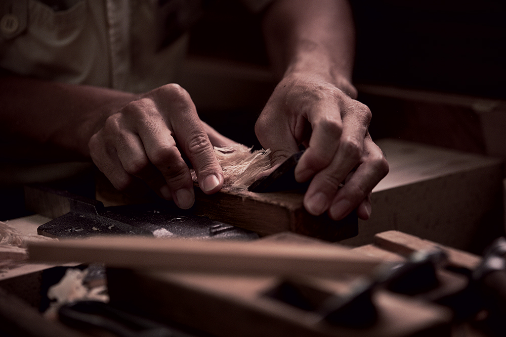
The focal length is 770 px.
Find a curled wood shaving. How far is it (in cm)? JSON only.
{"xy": [242, 164], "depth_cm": 72.8}
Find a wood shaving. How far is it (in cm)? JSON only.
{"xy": [73, 291], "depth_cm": 56.5}
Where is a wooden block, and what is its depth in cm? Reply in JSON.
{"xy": [205, 256], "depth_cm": 47.7}
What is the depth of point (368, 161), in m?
0.68
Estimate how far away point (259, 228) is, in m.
0.66
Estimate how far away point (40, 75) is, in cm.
95.5
